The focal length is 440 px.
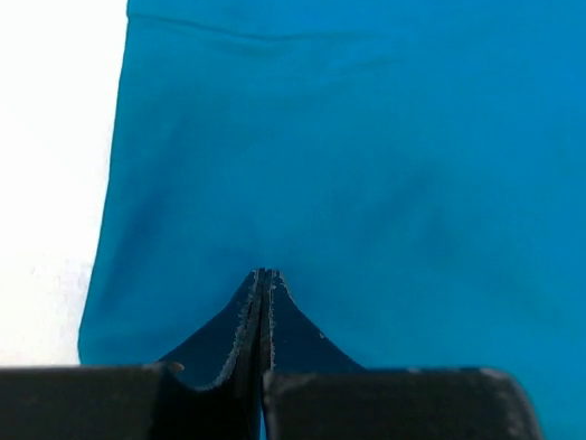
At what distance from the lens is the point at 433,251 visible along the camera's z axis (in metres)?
0.172

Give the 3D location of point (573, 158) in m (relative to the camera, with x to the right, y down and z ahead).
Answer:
(0.109, -0.024, 0.168)

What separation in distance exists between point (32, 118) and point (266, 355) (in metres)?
0.129

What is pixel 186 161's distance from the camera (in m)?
0.160

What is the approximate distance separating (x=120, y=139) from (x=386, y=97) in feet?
0.325

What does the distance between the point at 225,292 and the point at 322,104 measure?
8.0 centimetres

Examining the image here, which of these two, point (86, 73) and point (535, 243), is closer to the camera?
point (86, 73)

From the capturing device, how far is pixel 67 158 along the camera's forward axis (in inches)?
6.16

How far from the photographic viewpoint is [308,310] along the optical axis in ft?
0.560

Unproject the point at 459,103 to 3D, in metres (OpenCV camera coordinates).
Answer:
(0.063, -0.044, 0.164)

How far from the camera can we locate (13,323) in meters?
0.166

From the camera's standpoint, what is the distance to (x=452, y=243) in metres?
0.172

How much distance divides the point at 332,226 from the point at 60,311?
10.9 cm

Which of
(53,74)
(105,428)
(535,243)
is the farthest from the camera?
(535,243)

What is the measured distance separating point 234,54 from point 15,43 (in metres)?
0.077

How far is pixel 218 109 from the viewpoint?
0.158m

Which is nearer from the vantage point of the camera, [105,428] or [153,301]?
[105,428]

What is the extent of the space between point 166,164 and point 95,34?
0.167 ft

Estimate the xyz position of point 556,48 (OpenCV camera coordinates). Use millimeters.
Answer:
(98, -63, 158)

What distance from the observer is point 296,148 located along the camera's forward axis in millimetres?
162

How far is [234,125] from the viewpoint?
0.524ft

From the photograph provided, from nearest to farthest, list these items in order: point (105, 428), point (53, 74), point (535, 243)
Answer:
point (105, 428)
point (53, 74)
point (535, 243)
